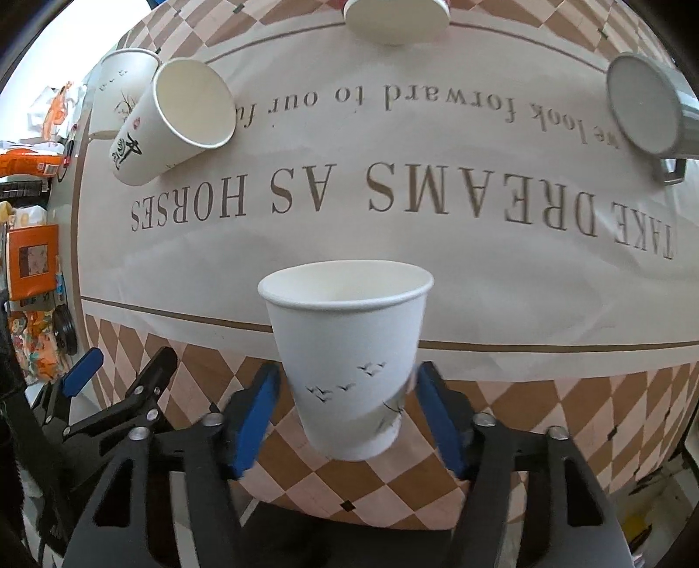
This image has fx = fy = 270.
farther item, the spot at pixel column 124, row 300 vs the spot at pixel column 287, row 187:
the spot at pixel column 124, row 300
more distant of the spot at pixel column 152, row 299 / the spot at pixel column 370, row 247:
the spot at pixel column 152, row 299
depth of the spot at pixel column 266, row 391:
101 millimeters
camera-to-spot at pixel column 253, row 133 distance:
152 millimeters
